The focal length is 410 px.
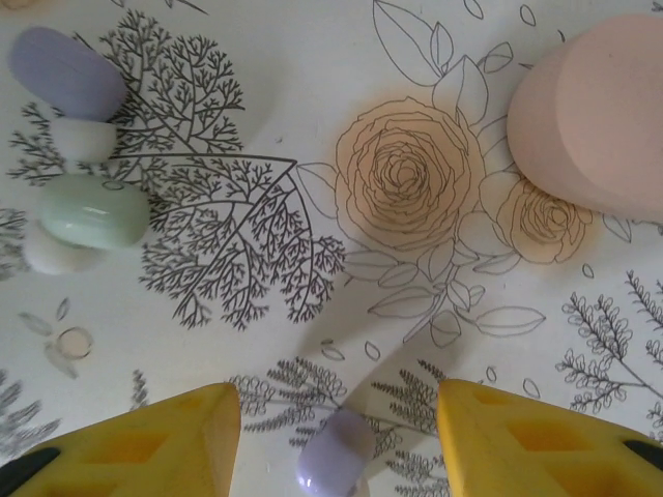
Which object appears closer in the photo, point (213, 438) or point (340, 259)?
point (213, 438)

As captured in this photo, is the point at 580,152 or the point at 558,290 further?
the point at 558,290

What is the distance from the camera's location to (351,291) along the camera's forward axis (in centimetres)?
10.4

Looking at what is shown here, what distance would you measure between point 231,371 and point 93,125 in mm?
64

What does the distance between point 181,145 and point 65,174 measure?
25mm

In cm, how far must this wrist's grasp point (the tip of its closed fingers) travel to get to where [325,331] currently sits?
1.8

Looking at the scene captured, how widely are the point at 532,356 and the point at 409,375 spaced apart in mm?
36

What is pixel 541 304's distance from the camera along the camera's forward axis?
0.112 m

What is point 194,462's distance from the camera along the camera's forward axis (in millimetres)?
66

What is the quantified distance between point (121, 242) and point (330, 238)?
4.8cm

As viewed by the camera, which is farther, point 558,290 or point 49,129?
point 558,290

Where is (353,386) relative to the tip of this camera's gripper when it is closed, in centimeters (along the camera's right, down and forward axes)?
(0.4, 0.1, 1.2)

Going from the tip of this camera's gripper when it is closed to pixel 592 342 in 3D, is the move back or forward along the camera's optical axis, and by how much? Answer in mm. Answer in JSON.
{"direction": "forward", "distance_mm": 22}

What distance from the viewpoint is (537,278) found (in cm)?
11.2

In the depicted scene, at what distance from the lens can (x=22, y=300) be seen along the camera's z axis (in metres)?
0.093

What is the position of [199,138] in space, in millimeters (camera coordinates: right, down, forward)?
(-32, -26, 97)

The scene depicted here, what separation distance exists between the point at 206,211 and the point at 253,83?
1.31 inches

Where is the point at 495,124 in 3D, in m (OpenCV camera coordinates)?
(0.043, -0.033, 0.108)

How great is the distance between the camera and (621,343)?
0.382 ft

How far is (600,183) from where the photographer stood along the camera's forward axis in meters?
0.087

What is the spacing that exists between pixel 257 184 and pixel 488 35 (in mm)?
73

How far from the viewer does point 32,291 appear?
9.3 cm

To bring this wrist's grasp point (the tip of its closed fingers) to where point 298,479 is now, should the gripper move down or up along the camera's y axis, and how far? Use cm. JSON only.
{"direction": "down", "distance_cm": 2.4}

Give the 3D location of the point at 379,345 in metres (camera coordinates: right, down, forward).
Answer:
(0.012, 0.025, 0.106)

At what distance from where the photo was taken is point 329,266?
10.3cm
